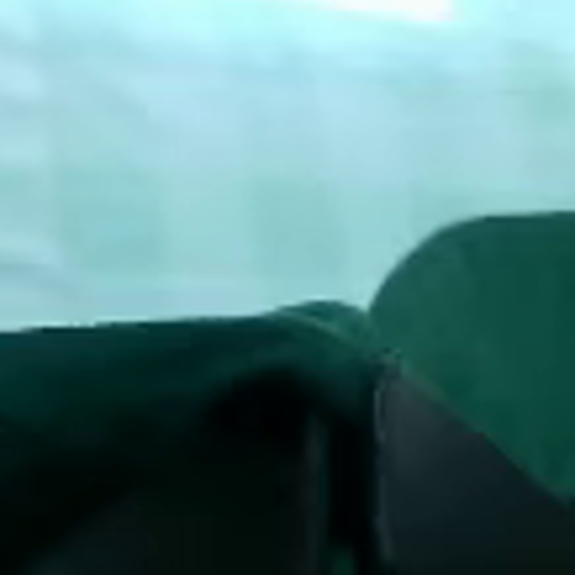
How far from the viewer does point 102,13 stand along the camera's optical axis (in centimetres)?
45.0

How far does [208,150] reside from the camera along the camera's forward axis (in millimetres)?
458

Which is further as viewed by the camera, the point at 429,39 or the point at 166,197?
the point at 429,39

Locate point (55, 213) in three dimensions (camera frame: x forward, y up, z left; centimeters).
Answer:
(41.2, 2.4, 7.4)

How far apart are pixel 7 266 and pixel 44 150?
4.6cm

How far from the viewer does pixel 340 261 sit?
0.467 m

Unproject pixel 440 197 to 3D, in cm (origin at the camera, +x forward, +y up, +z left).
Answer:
(51.1, 3.6, -6.2)

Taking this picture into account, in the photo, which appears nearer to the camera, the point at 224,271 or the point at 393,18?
the point at 224,271

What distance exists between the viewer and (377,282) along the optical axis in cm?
47.8

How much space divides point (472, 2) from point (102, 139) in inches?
8.12

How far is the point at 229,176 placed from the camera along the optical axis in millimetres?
458

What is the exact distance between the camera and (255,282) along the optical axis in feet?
1.458

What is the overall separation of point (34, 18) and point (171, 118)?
0.058 meters

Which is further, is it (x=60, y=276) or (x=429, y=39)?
(x=429, y=39)

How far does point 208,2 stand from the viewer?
1.567ft

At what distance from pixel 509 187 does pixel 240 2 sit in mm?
140

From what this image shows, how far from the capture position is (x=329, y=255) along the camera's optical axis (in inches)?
18.33

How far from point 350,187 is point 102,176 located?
10.4cm

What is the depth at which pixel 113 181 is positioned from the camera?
430 millimetres

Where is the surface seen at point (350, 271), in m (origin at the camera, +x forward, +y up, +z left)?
(0.470, 0.006, -0.023)
